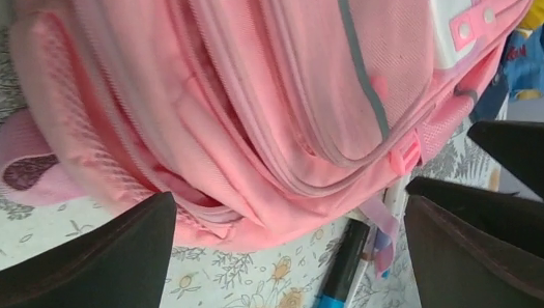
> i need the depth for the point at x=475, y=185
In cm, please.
Roughly 60.3cm
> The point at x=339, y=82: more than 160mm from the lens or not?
Yes
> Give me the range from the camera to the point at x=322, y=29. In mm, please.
Roughly 224mm
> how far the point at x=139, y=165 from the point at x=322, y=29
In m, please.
Roughly 0.111m
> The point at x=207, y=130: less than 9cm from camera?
No
